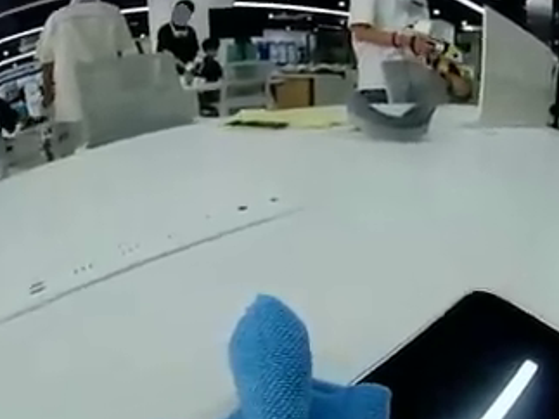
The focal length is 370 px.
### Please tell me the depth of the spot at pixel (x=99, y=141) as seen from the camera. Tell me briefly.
51.2 in.

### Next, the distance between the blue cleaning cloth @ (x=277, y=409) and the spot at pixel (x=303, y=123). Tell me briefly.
About 28.4 in, straight-line.

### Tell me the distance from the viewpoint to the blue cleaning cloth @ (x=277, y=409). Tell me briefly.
Close to 4.1 in.

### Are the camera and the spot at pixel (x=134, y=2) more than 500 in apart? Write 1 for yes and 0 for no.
0

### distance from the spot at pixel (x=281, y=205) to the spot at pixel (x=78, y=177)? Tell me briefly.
Somewhere around 15.0 in.

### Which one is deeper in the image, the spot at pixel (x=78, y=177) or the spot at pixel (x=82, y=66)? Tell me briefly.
Looks like the spot at pixel (x=82, y=66).

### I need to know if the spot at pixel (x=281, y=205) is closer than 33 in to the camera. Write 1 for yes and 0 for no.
1

